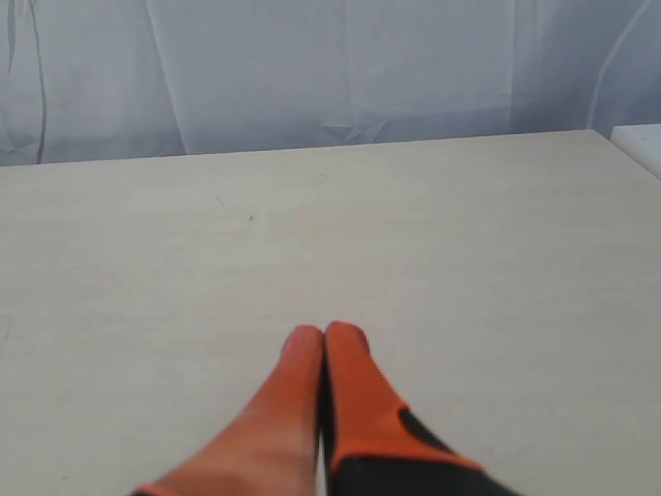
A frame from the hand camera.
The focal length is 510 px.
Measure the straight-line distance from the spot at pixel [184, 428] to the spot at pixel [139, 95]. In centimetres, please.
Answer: roughly 50 cm
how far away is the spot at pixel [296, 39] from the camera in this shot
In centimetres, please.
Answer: roughly 65 cm
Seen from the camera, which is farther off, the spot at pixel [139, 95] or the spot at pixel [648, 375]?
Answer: the spot at pixel [139, 95]
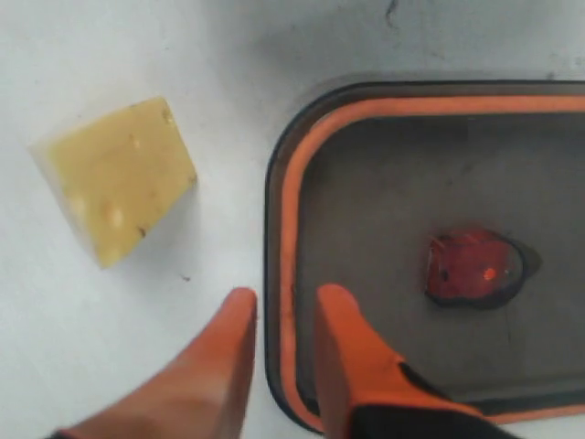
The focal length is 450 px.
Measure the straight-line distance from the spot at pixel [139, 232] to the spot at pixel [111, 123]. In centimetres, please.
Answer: roughly 3 cm
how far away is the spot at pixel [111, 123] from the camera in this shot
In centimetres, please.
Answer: roughly 13 cm
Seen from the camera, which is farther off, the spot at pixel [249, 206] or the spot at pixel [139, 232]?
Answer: the spot at pixel [249, 206]
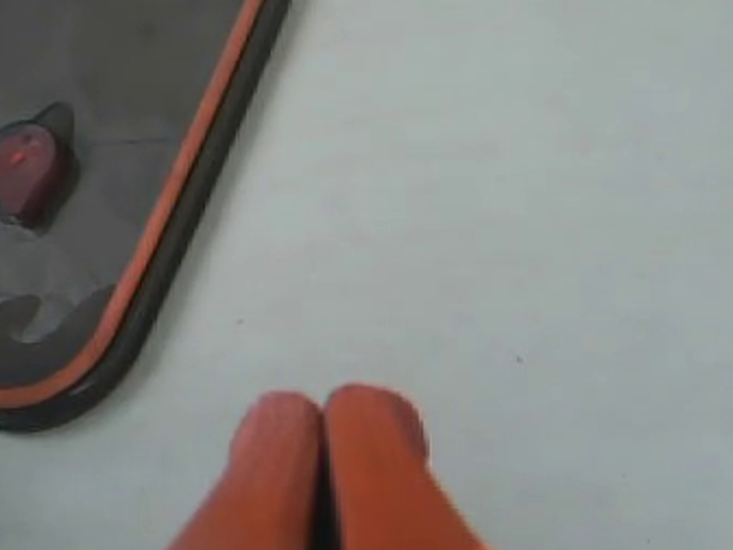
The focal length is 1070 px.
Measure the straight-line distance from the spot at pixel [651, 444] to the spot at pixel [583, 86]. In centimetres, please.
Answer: roughly 12 cm
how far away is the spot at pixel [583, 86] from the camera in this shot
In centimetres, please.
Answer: roughly 37 cm
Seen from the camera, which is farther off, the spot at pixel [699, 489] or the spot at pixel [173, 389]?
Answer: the spot at pixel [173, 389]
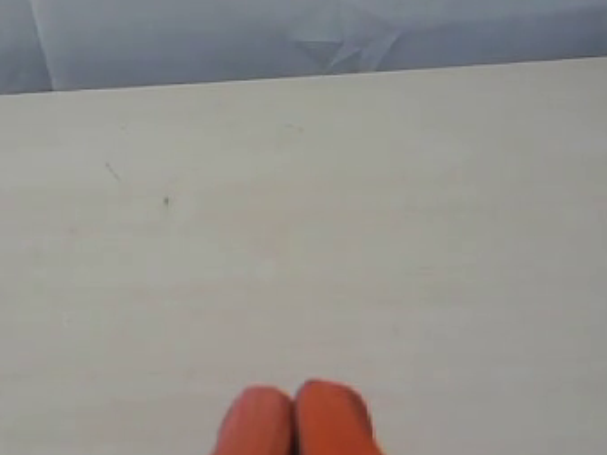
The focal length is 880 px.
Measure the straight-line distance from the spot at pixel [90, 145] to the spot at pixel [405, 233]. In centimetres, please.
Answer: roughly 24 cm
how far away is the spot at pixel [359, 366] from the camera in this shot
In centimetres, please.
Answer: roughly 40 cm
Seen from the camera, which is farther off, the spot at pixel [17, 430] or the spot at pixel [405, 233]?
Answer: the spot at pixel [405, 233]
